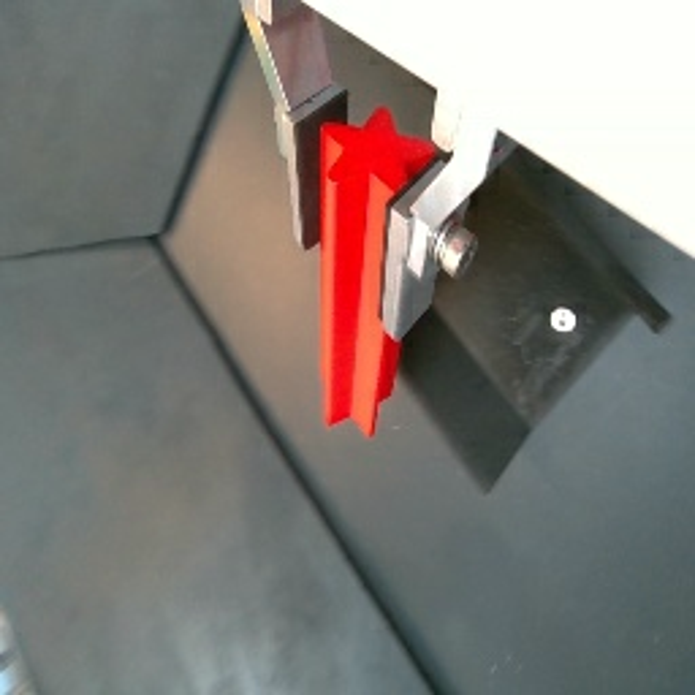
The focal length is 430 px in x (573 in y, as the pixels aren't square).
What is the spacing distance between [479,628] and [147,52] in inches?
15.08

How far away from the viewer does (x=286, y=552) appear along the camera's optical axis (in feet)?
1.023

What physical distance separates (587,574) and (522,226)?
0.503 feet

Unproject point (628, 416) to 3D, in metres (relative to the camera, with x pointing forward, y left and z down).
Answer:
(0.222, -0.153, 0.028)

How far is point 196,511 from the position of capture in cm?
31.7

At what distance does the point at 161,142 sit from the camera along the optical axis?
340mm

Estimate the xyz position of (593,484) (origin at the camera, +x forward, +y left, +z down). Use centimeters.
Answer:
(23.4, -14.1, 5.7)

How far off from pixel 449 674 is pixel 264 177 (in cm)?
30.0

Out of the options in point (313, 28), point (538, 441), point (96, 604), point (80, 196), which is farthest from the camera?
point (80, 196)

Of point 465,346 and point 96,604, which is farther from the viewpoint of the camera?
point 96,604

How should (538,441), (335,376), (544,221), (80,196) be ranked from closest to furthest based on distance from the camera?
1. (335,376)
2. (544,221)
3. (538,441)
4. (80,196)

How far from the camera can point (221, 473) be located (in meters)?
0.326

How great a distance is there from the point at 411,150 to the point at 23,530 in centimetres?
34.5

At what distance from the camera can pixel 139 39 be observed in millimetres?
305

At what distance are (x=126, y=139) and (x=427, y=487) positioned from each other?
1.006 ft

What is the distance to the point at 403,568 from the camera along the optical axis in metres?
0.301

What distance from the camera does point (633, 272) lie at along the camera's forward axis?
0.214m

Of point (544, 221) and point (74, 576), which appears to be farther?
point (74, 576)

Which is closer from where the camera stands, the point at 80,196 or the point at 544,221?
the point at 544,221

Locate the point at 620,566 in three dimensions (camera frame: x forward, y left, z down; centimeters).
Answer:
(23.2, -15.5, 9.1)

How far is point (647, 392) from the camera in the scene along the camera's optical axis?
216 millimetres

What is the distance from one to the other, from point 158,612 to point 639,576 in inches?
11.89

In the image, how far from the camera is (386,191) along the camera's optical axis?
12.2 cm
